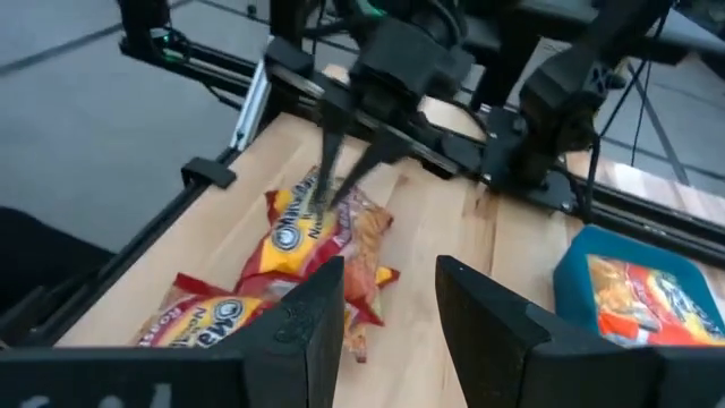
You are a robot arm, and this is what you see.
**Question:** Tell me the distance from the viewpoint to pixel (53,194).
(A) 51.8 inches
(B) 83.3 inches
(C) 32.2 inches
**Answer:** (A) 51.8 inches

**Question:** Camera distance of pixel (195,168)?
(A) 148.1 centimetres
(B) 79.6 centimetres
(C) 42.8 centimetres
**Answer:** (C) 42.8 centimetres

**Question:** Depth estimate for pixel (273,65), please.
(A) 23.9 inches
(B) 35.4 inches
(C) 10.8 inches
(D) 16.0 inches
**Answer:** (C) 10.8 inches

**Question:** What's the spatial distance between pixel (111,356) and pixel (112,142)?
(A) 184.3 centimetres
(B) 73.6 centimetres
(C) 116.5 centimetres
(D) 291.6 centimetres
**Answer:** (A) 184.3 centimetres

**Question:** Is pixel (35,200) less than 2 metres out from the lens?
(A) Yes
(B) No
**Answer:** (A) Yes

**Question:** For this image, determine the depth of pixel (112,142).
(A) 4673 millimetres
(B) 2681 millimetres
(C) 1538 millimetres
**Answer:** (C) 1538 millimetres

